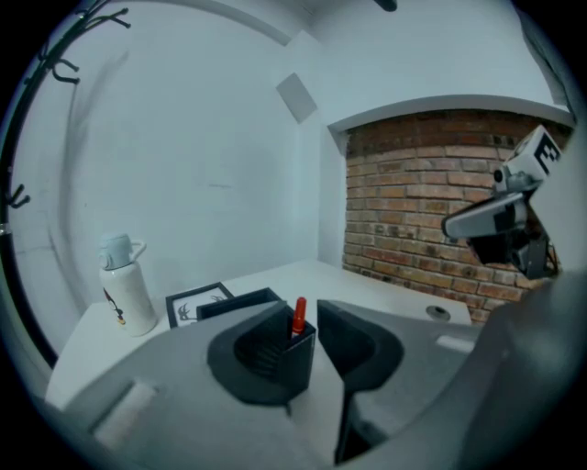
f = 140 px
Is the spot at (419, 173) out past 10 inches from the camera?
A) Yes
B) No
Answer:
A
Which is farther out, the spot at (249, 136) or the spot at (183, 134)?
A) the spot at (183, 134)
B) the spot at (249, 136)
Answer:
B
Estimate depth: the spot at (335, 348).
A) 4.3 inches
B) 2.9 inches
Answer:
B
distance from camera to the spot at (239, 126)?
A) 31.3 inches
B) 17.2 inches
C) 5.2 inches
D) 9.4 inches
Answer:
B
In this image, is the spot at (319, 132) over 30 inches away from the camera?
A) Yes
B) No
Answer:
B
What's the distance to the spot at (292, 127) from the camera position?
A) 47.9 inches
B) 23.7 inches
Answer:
B
